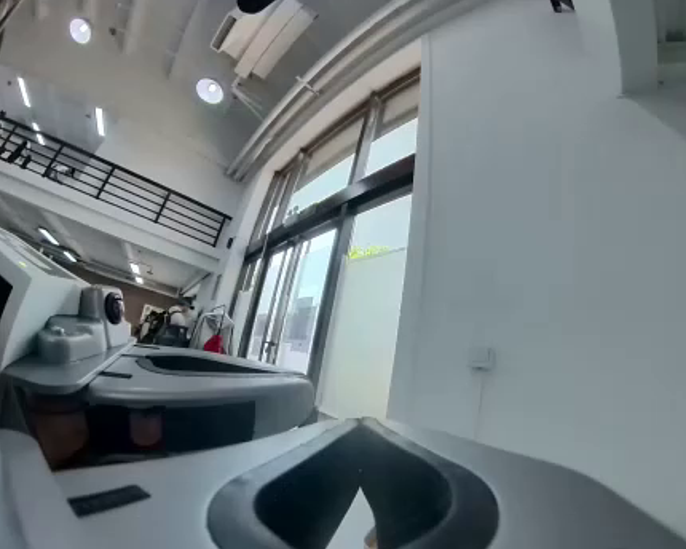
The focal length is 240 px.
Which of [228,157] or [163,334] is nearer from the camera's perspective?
[163,334]

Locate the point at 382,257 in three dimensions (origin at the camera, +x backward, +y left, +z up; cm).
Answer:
(-173.2, -28.2, 12.4)

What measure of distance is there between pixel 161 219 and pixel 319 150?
9.725ft

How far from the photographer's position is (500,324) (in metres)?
0.720

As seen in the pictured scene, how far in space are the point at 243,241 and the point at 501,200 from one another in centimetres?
386.5

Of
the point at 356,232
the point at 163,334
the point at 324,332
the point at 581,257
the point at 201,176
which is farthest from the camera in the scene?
the point at 201,176

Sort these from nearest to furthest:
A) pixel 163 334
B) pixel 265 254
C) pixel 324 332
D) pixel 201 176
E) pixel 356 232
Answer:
pixel 324 332 < pixel 356 232 < pixel 163 334 < pixel 265 254 < pixel 201 176

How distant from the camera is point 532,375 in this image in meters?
0.581

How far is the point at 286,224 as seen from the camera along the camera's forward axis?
289.7 cm

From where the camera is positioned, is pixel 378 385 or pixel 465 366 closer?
pixel 465 366

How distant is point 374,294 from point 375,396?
2.238 feet

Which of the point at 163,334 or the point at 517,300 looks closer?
the point at 517,300

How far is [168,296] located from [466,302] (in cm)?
654.3

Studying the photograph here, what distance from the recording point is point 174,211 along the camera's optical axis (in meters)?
3.906

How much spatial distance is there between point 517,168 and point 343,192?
5.164 ft

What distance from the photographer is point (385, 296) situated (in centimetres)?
157.5

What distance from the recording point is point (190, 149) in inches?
161.68

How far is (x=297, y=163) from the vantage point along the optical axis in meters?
3.942

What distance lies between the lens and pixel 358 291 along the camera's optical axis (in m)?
1.787

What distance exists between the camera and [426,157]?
1.277m

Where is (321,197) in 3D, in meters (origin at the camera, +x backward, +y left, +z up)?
(-2.849, 0.264, 0.926)

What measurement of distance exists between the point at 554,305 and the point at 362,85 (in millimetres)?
3455

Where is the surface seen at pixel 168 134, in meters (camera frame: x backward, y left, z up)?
(-3.828, 3.348, 2.695)
